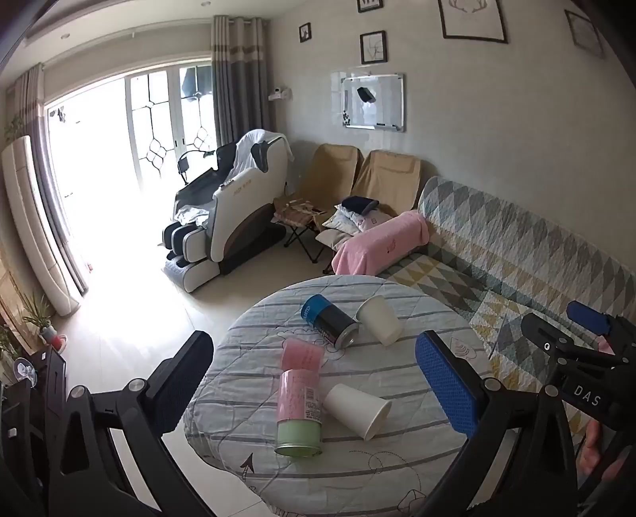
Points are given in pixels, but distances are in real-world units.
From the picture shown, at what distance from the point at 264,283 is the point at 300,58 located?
2204 mm

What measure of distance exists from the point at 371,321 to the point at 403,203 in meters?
1.30

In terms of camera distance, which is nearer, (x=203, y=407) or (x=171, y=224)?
(x=203, y=407)

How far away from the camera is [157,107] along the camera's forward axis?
181.8 cm

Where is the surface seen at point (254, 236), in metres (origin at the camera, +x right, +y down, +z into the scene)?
(-0.488, -0.218, 2.040)

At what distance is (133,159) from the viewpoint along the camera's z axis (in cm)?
191.2

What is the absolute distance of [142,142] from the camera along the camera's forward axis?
189.9 centimetres

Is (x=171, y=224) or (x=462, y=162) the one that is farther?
(x=171, y=224)

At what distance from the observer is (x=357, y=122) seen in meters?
1.71

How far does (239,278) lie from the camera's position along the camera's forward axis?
6.299 feet

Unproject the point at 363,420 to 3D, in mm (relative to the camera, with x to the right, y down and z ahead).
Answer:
(70, 218, 280)

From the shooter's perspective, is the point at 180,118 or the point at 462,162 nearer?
the point at 462,162

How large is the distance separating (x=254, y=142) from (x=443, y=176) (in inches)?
62.19

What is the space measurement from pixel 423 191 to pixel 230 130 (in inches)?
80.17

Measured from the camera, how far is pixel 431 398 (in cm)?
34.4

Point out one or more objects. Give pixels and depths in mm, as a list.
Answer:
- pink cup (301, 355): 392 mm
- blue-and-black can (330, 322): 453 mm
- pink-and-green can (298, 414): 291 mm
- round desk (398, 378): 391 mm

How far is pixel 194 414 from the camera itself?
1.103 ft

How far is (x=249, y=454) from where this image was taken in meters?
0.28
